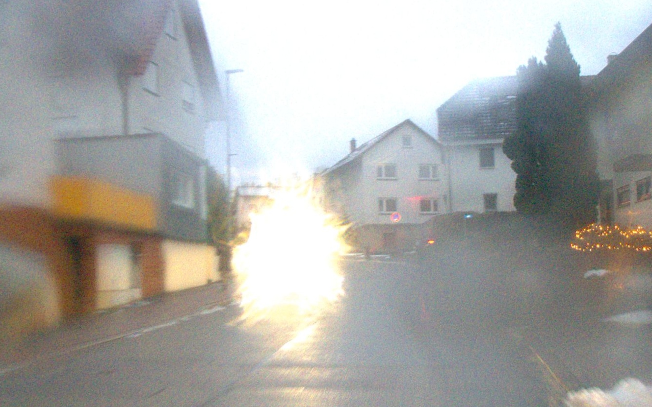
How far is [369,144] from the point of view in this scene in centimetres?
7083

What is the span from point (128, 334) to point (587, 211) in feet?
55.9

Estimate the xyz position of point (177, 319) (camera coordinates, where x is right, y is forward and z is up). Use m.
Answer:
(-2.97, 15.87, -2.22)

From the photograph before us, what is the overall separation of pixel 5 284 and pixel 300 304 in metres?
7.34

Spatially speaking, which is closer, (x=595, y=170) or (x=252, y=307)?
(x=252, y=307)

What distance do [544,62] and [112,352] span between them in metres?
19.6

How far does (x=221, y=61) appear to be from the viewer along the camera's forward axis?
127 ft

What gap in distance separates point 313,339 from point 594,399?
5.77 meters

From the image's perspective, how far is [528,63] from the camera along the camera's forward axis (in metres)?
26.6

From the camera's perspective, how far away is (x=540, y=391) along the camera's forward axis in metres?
7.64

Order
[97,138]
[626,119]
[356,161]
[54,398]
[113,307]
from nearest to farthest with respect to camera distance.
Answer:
[54,398], [113,307], [97,138], [626,119], [356,161]

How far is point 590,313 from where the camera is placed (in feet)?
45.0

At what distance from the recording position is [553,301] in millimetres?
15946

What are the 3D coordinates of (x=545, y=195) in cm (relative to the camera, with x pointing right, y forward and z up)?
(711, 2561, 26)

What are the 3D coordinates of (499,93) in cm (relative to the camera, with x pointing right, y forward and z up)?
(1099, 5036, 664)

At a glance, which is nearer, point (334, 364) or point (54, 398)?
point (54, 398)

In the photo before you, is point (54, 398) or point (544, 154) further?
point (544, 154)

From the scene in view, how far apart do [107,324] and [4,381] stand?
18.7ft

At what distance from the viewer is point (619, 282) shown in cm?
1803

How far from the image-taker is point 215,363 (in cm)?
989

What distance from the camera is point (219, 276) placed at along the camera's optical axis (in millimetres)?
29327

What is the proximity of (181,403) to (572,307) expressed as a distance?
9332 mm

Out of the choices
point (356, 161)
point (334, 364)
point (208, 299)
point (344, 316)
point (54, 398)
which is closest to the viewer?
point (54, 398)
